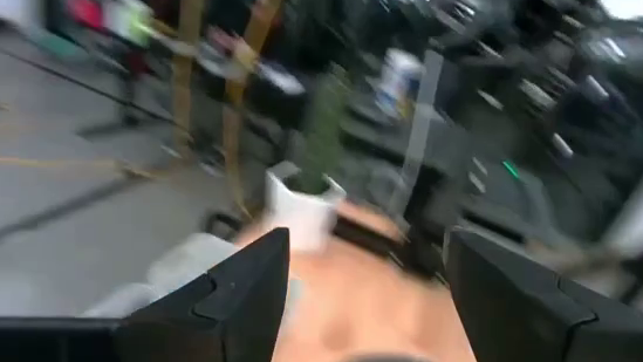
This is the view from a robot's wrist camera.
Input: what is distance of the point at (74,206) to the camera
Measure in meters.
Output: approximately 2.02 m
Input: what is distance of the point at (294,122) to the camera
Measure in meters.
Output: approximately 2.54 m
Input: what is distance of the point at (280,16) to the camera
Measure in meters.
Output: approximately 2.93 m
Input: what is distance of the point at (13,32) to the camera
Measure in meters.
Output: approximately 4.18 m
